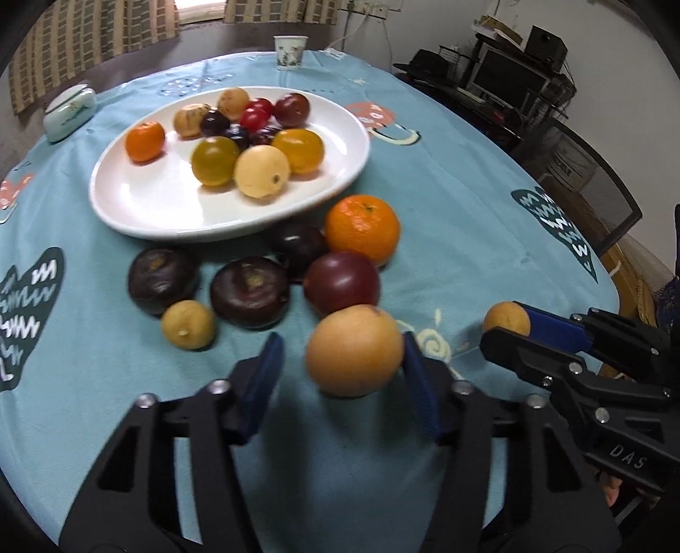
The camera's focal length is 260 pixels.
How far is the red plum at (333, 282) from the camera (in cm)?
12.5
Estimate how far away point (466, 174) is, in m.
0.262
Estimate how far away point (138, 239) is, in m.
0.147
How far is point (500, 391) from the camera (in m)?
0.124
